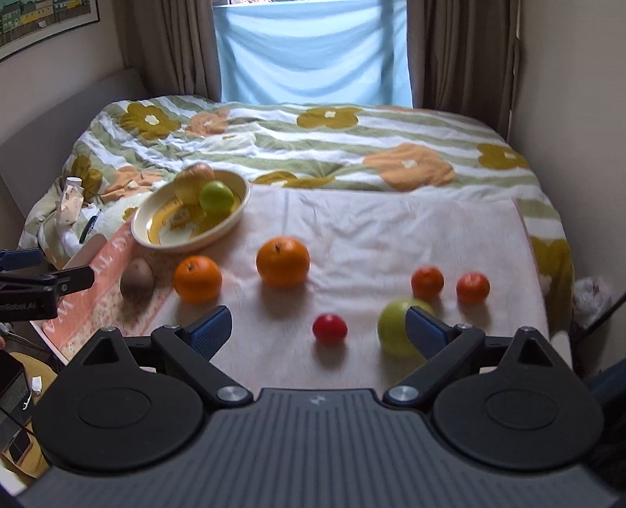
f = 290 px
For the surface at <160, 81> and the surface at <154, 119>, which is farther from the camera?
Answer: The surface at <160, 81>.
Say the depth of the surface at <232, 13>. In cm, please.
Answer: 124.3cm.
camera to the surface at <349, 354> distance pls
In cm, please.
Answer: 26.4cm.
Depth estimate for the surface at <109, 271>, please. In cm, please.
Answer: 35.9cm.
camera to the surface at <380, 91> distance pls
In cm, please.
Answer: 146.3cm.
